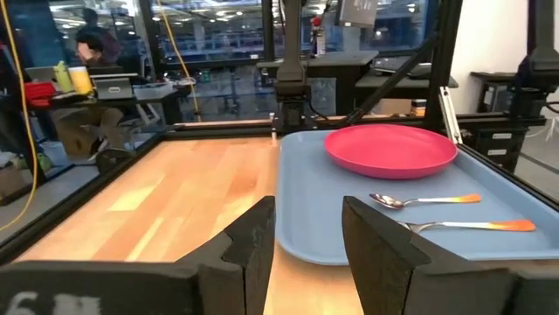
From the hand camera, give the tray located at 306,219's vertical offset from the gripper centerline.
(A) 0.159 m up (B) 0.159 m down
B
